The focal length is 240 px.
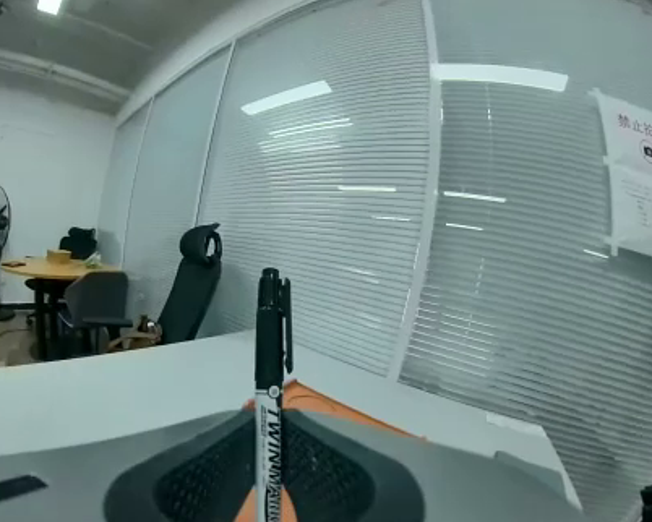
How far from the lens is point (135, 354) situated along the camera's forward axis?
469mm

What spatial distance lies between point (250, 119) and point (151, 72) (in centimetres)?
196.3

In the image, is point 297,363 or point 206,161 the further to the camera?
point 206,161

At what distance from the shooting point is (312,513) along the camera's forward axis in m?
0.06

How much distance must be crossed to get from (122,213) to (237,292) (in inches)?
67.39

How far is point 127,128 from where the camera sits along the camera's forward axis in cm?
194.0

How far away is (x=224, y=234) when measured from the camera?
109.3cm

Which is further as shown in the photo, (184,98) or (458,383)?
(184,98)

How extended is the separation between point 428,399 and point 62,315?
2119 mm

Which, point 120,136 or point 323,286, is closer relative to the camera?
point 323,286

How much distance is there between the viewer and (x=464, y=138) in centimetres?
70.2

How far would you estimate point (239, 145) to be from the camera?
1107mm

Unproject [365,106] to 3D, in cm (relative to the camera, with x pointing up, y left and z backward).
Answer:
(55.9, -16.2, -84.3)

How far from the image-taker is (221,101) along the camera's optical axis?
3.973 feet

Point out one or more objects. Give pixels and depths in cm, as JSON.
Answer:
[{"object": "slim marker", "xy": [268, 355], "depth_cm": 9.7}]

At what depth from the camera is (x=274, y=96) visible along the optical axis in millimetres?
1036

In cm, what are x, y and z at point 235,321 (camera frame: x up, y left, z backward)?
(-27.1, 39.5, -101.6)

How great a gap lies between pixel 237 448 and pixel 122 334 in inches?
53.18
